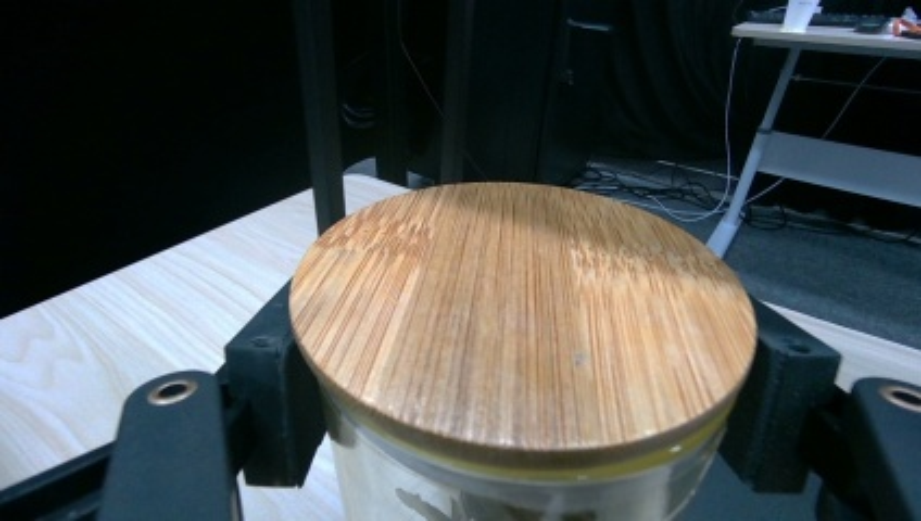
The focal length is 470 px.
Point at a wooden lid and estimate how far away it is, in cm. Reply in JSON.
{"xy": [522, 322], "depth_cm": 6.4}
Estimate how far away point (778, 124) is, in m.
1.644
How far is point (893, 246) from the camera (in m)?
1.733
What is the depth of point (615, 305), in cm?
6.8
